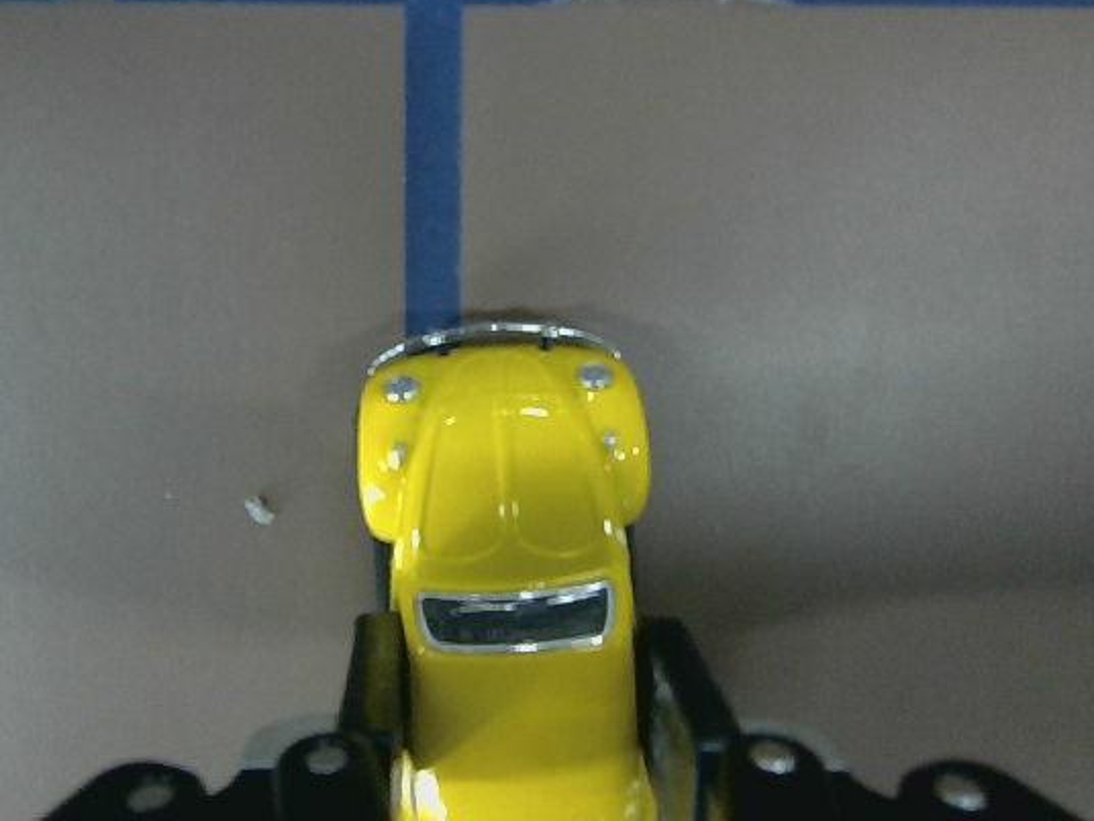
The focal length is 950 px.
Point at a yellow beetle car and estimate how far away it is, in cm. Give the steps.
Location: (503, 431)
Endpoints: (390, 574), (628, 570)
Span in the image = sqrt((628 - 390)^2 + (574 - 570)^2) = 238 px
Actual span: about 3.6 cm
Distance from the camera = focal length * actual span / span in the image = 950 * 3.6 / 238 = 14.4 cm
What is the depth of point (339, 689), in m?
0.179
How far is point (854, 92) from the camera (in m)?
0.167
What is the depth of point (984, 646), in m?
0.180
